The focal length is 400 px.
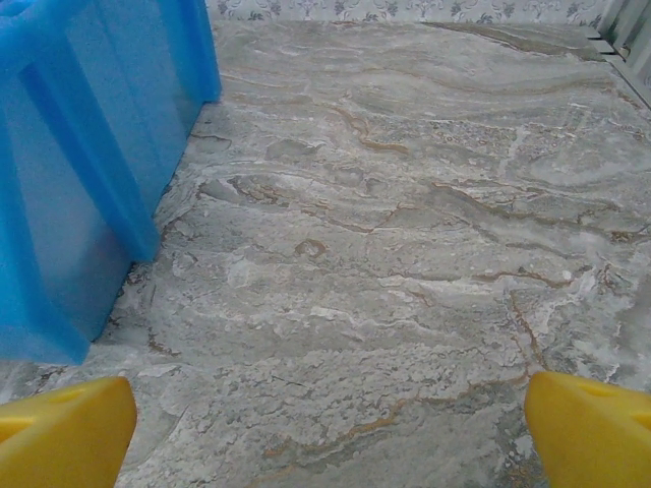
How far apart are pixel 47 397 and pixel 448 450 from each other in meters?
0.12

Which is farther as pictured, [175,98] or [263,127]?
[263,127]

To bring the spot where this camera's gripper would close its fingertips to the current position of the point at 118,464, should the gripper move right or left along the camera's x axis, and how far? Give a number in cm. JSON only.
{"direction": "left", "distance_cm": 4.8}

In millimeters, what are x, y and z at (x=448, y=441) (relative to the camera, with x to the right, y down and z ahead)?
(44, 72, 143)

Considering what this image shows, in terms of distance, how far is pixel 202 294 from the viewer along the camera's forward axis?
0.18m

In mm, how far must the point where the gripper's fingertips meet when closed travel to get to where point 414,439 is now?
69

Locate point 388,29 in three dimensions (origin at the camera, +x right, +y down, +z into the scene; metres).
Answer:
(0.054, -0.191, 0.350)

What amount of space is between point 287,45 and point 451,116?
156 millimetres

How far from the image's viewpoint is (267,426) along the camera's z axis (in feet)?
0.48

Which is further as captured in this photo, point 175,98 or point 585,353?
point 175,98

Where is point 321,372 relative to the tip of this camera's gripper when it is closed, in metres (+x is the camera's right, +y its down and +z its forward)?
(-0.003, 0.016, 0.066)

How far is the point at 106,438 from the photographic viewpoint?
0.273ft

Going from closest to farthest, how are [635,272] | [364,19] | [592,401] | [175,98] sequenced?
[592,401], [635,272], [175,98], [364,19]

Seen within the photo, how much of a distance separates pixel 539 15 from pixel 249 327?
0.42 m

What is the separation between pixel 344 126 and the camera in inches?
10.29

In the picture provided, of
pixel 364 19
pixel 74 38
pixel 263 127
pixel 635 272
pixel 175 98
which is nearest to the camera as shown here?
pixel 74 38

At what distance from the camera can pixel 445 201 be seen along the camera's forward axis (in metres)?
0.22

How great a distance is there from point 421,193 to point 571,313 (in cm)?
9.4

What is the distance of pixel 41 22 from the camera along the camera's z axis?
0.11m

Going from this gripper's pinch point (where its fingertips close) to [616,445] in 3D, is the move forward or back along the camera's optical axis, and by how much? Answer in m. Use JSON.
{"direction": "back", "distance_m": 0.027}

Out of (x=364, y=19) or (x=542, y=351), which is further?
(x=364, y=19)

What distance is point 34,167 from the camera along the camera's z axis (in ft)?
0.39

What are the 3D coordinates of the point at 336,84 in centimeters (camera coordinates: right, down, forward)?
(0.7, -11.8, 29.3)

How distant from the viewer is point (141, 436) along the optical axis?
0.473 ft

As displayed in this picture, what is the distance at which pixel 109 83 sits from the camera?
0.16 metres

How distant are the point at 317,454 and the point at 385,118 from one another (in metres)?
0.21

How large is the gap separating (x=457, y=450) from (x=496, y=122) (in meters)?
0.21
